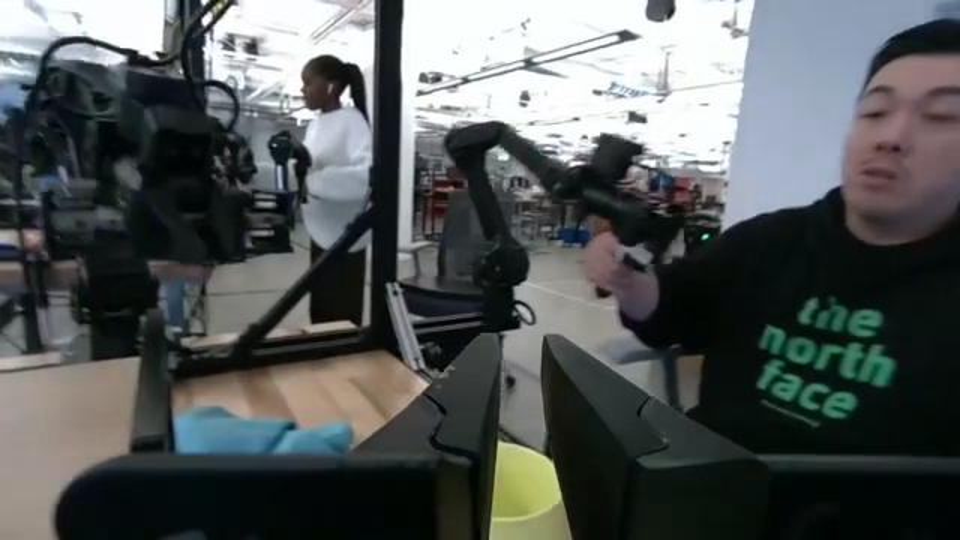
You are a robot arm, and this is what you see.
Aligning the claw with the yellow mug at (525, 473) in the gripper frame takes 1.8 cm to the right and 18.7 cm down.
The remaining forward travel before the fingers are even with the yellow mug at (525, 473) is 17.1 cm.
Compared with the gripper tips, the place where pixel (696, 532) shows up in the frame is lower.
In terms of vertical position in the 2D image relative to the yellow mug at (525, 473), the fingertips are further up.
